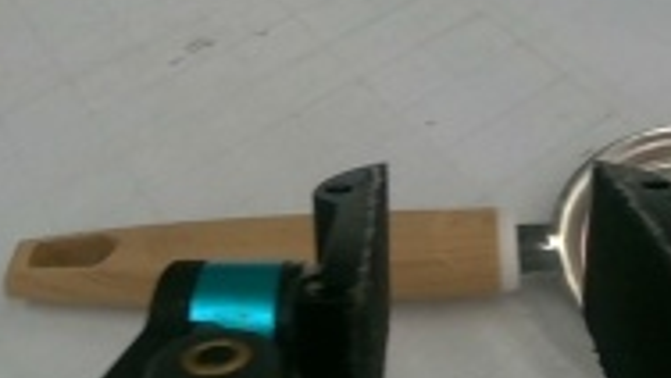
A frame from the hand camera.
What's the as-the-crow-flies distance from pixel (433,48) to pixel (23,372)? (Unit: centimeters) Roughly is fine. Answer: ~14 centimetres.
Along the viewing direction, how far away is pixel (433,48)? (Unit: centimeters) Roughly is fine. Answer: ~24 centimetres.
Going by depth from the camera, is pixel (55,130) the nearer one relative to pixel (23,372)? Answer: No.
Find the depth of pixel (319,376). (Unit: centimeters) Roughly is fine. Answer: ~7 centimetres.
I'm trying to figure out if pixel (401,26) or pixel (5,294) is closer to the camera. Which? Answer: Pixel (5,294).
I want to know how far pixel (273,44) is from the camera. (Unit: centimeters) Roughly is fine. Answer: ~25 centimetres.
